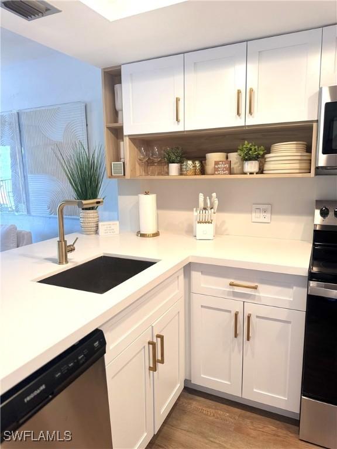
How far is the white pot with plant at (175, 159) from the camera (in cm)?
207.0
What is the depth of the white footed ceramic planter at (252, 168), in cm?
181.2
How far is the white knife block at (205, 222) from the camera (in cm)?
200.2
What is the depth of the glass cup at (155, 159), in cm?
218.6
